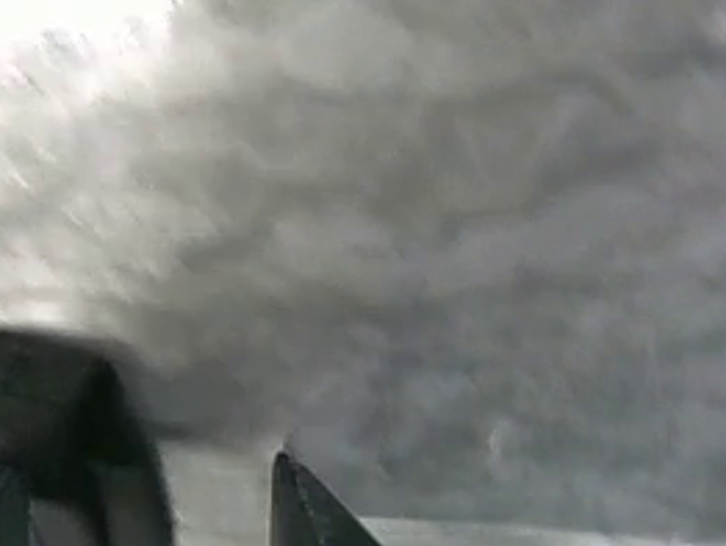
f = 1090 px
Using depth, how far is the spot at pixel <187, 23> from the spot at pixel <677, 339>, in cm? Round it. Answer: Close to 6cm.
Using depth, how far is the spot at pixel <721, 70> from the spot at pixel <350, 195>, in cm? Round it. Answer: Close to 4cm.
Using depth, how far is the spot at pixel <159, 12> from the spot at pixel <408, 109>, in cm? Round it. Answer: Close to 3cm.
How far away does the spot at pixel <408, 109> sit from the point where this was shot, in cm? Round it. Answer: 11cm from the camera.
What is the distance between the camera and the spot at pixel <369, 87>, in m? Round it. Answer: Close to 0.11m.
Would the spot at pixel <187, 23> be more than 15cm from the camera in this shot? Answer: No.
